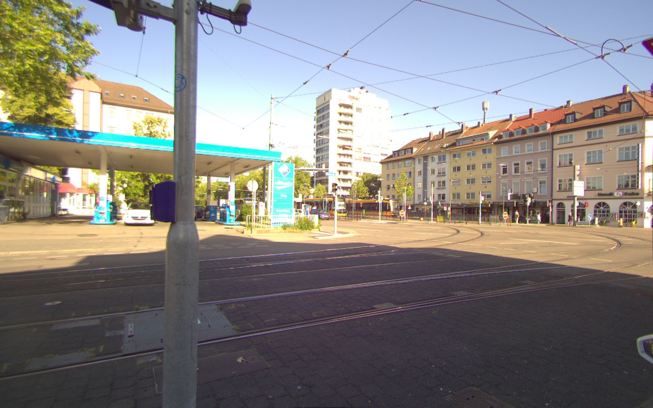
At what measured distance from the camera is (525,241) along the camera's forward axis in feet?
46.6

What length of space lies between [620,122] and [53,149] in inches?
2543

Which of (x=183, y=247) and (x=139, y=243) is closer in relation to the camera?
(x=183, y=247)

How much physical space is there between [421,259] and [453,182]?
2651 inches

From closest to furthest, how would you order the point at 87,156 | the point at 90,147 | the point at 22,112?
the point at 90,147, the point at 87,156, the point at 22,112

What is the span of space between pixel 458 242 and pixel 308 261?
7932 millimetres

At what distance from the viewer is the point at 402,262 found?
8.24m

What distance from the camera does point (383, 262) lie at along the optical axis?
323 inches

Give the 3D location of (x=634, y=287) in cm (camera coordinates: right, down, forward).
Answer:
(562, 142, 616)

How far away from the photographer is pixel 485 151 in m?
65.1

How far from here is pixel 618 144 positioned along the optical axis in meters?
47.3

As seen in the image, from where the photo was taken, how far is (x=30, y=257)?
895cm

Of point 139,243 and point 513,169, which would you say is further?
point 513,169

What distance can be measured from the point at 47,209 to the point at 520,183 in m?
67.1

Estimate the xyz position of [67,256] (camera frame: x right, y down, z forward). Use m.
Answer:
(-7.12, 1.31, 9.11)

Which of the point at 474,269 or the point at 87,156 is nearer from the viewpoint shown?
the point at 474,269

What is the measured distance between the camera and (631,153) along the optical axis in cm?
4625

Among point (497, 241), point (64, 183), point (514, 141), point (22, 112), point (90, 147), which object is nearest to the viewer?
point (497, 241)

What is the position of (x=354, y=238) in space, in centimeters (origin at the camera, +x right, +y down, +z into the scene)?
(119, 141, 1558)

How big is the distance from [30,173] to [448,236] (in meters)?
32.5

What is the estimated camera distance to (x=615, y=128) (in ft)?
157

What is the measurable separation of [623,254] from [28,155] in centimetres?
3559

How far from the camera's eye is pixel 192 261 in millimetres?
8027
